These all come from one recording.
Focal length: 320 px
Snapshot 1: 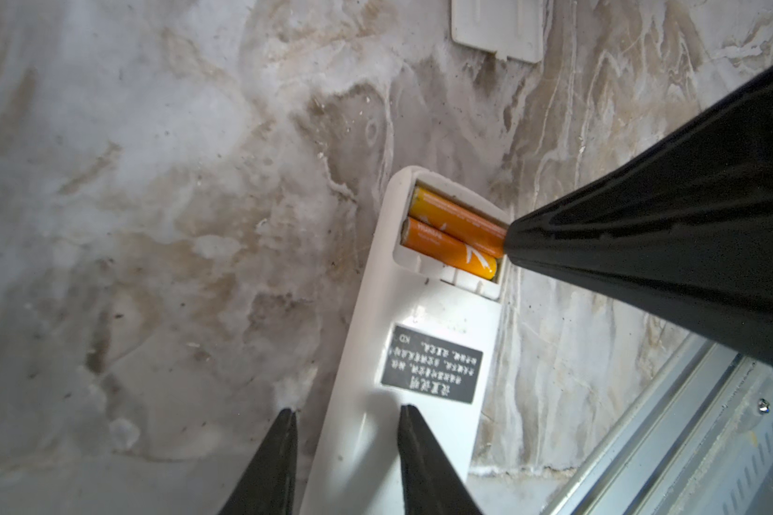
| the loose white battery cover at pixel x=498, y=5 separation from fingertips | 17 cm |
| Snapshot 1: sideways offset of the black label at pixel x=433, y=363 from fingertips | 3 cm to the right |
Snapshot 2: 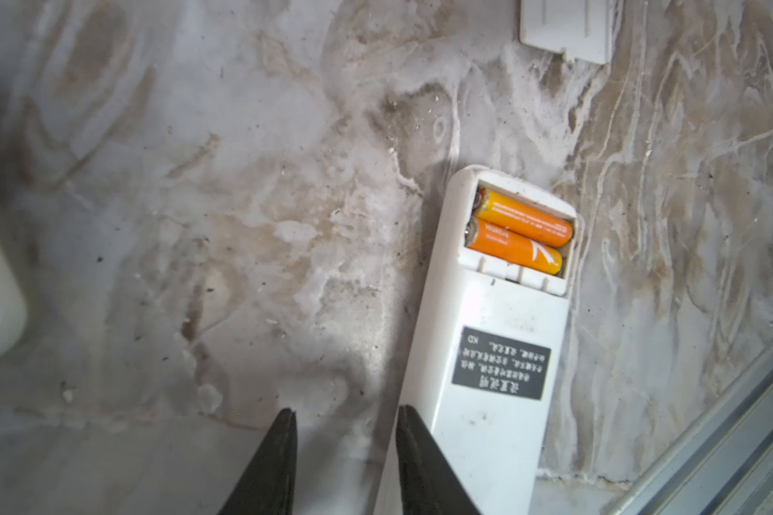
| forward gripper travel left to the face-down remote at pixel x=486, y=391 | 1 cm |
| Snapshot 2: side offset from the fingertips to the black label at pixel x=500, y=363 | 5 cm to the right |
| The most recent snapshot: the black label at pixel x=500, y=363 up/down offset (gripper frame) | 1 cm up |
